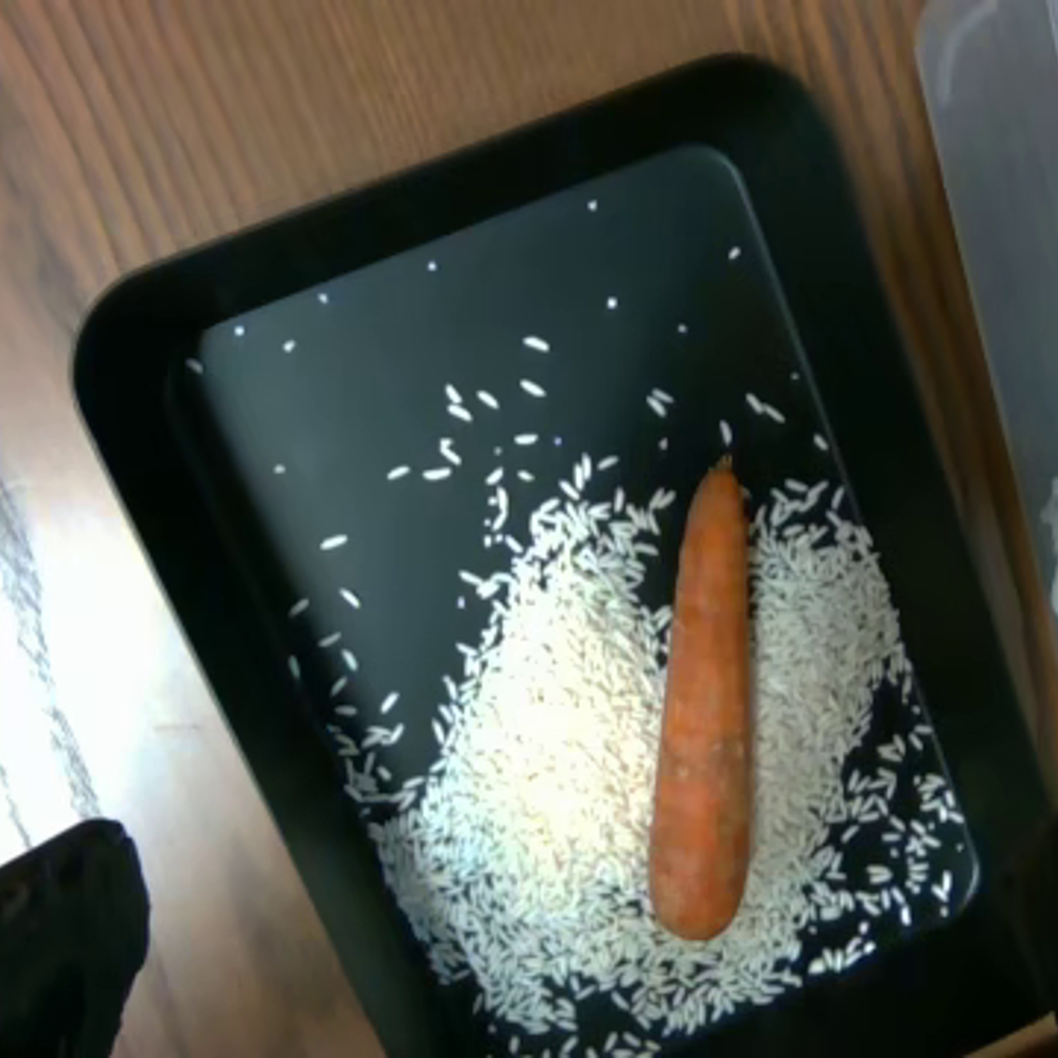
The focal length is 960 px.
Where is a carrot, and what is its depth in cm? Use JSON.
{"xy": [700, 797], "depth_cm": 25.6}
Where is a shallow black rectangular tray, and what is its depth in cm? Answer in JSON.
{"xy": [721, 119], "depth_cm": 25.1}
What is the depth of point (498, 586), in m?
0.267
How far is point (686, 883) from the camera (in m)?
0.258
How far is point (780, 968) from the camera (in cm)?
29.4
